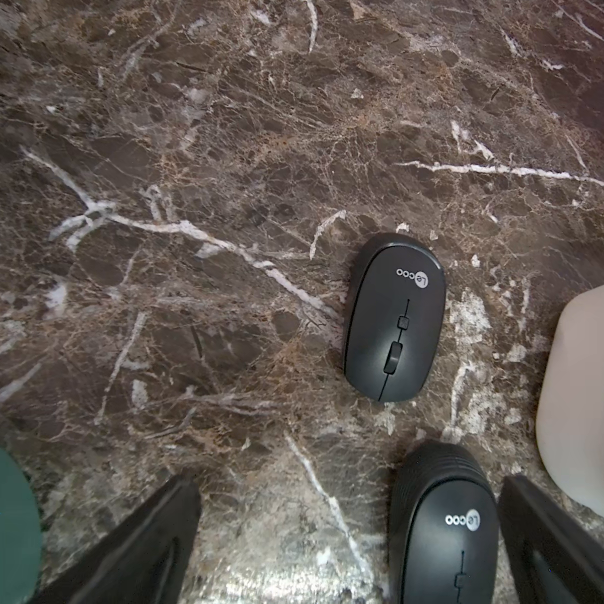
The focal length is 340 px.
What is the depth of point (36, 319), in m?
0.164
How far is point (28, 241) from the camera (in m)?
0.170
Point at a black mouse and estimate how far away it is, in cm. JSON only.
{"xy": [398, 288], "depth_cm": 19.2}
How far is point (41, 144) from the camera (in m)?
0.181
